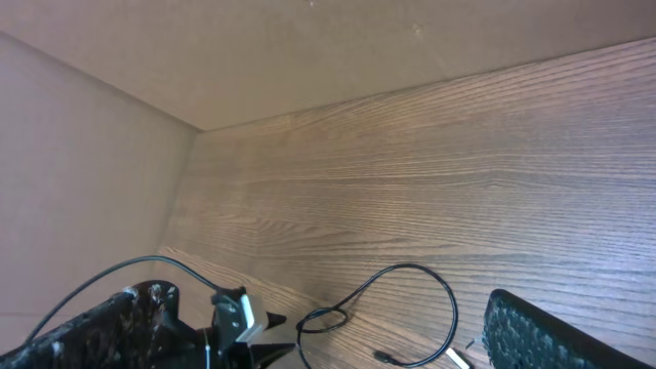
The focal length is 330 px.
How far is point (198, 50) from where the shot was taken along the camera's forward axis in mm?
614

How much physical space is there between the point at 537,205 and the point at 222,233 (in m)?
0.665

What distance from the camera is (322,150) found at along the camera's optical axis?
0.670m

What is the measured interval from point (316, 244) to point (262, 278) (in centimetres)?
15.1

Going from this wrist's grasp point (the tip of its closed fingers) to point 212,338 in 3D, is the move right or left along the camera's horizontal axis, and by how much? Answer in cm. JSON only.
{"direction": "left", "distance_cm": 14.0}

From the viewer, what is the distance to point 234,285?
2.362ft

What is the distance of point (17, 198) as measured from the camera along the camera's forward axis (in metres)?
0.811

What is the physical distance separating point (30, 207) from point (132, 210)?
23.5 centimetres

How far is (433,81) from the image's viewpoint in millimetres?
537

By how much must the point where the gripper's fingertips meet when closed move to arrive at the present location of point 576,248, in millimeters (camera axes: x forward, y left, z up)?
(255, -267, -35)

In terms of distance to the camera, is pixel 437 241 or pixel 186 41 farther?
pixel 186 41

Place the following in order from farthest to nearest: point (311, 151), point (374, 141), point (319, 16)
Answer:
point (311, 151) > point (374, 141) > point (319, 16)

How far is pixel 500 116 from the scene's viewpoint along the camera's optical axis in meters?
0.450

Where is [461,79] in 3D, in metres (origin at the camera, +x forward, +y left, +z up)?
(0.508, -0.210, 0.158)

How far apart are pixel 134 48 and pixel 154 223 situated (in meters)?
0.574

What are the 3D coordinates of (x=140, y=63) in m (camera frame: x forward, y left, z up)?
(0.712, 0.398, 0.258)

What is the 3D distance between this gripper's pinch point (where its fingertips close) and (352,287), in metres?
0.447

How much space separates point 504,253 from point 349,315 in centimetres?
24.2

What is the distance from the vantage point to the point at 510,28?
40.0 cm

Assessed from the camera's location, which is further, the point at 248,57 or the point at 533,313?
the point at 248,57

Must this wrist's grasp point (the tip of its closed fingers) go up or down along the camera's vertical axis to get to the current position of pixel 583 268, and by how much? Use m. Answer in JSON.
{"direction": "down", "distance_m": 0.054}

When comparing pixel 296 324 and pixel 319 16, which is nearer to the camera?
pixel 319 16

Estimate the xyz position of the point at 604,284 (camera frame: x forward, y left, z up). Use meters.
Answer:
(0.326, -0.277, -0.101)

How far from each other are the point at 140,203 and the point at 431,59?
0.924 meters

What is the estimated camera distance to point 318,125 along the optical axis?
2.300ft

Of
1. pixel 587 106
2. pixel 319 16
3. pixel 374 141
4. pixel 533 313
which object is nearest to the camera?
pixel 533 313

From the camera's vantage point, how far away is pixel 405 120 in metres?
0.555
